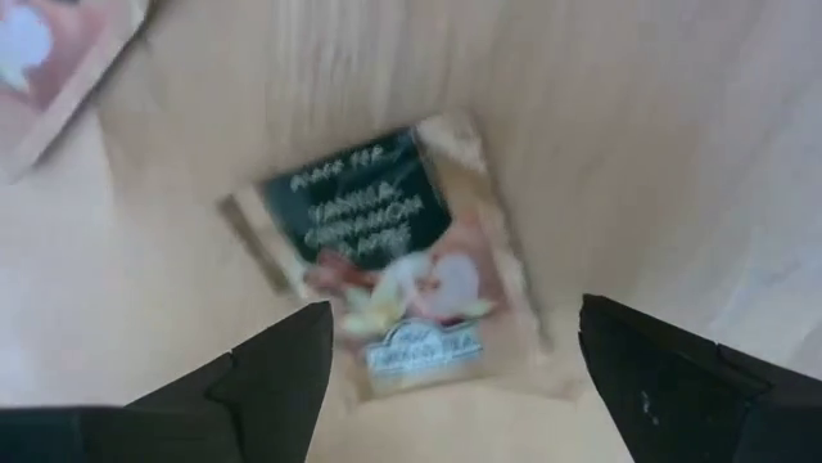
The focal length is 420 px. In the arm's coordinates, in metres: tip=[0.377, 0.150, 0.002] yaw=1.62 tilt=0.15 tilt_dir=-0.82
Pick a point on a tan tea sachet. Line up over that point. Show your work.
Tan tea sachet: pixel (400, 278)
Going straight down, the gripper lands at: (452, 308)
Gap right in the picture ≈ -0.014 m
Gap up in the picture ≈ 0.010 m
Picture right, in the arm's axes = (cos(yaw), sin(yaw)) = (cos(1.62), sin(1.62)) = (-0.049, 0.999)
Picture up, in the arm's axes = (-sin(yaw), cos(yaw)) = (-0.999, -0.049)
Move = gap right × picture right + gap up × picture up = -0.014 × (-0.049, 0.999) + 0.010 × (-0.999, -0.049) = (-0.009, -0.014) m
Goal = tip + move = (0.377, 0.150) + (-0.009, -0.014) = (0.368, 0.136) m
Distance to move = √((-0.009)² + (-0.014)²) = 0.017 m
Already lined up (within 0.02 m)? 0.017 < 0.02, so yes
